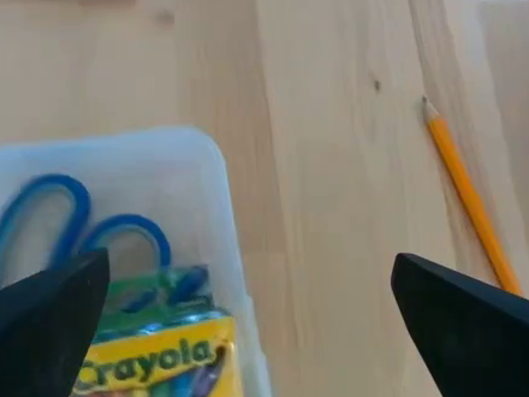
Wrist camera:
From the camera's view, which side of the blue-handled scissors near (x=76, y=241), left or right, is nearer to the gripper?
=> Right
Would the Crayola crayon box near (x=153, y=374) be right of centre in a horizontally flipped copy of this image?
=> Yes
